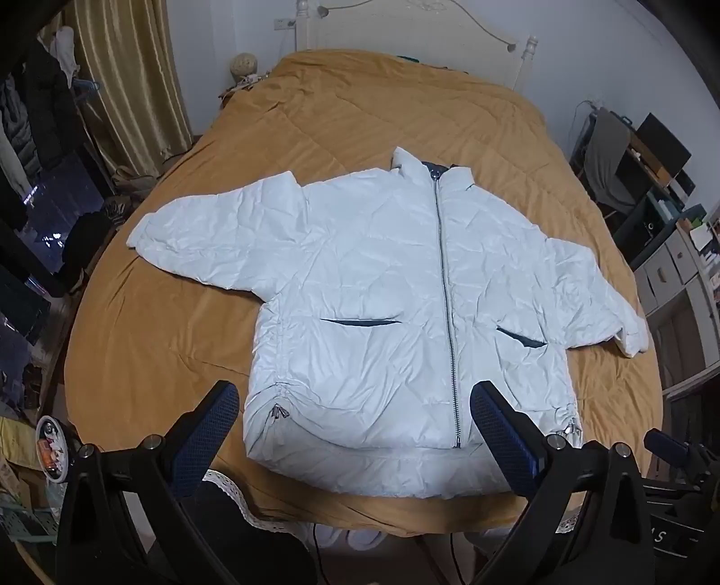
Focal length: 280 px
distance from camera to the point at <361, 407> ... 37.0 centimeters
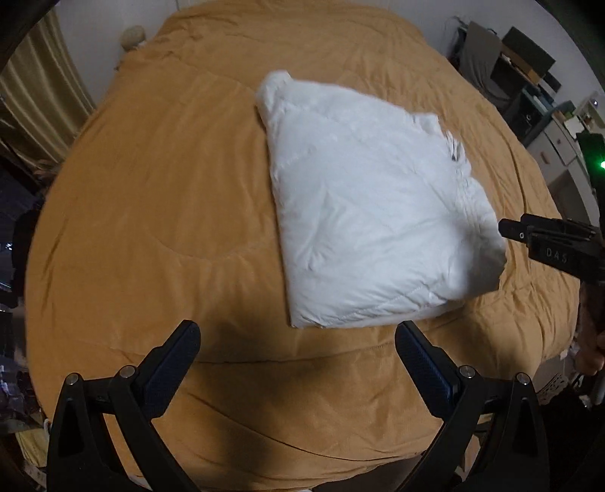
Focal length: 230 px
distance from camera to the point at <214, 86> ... 44.8 centimeters
